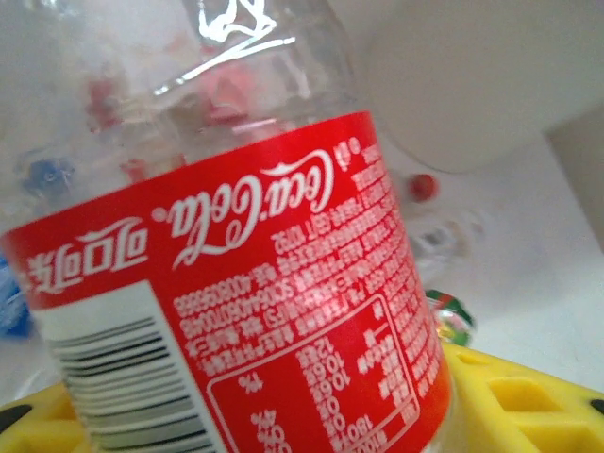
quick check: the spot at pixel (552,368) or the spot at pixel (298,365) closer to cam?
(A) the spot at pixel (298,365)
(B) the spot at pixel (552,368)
(A) the spot at pixel (298,365)
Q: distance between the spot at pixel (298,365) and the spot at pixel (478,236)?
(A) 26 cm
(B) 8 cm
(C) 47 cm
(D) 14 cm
(C) 47 cm
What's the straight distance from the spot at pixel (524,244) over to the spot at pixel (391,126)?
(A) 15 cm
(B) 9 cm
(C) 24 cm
(C) 24 cm
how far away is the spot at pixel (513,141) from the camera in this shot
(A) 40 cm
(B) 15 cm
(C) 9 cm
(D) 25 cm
(A) 40 cm
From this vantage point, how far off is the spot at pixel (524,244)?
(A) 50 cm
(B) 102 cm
(A) 50 cm
